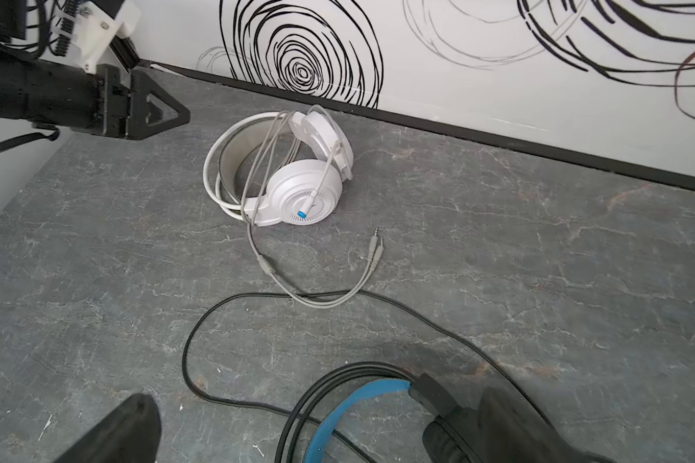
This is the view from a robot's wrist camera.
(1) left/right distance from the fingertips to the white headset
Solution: left 1.8 centimeters
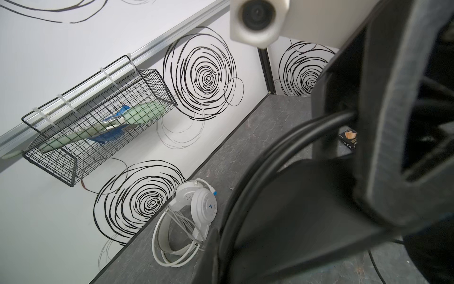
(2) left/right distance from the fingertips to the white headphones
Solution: left 9.9 centimeters
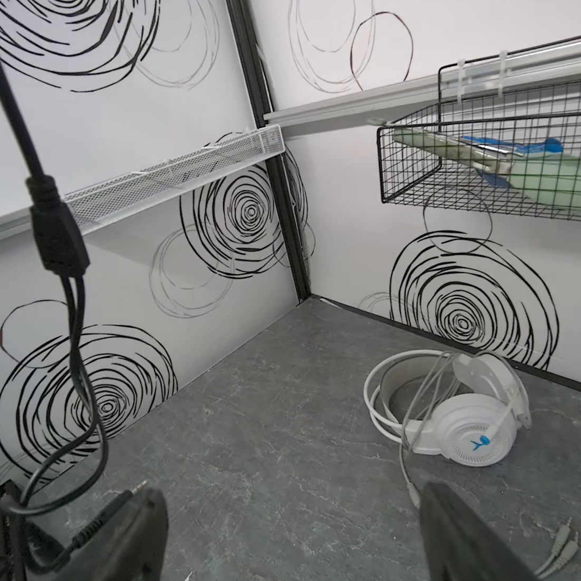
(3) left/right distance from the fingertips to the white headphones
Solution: right 22.0 centimeters
